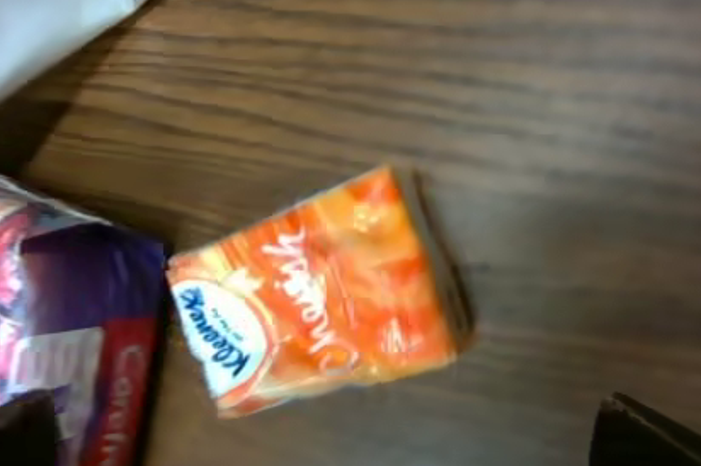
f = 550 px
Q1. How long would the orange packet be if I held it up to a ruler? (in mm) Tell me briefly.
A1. 80 mm end to end.

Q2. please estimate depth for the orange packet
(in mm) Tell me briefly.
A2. Maybe 144 mm.

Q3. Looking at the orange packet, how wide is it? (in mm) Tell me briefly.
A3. Around 50 mm across.

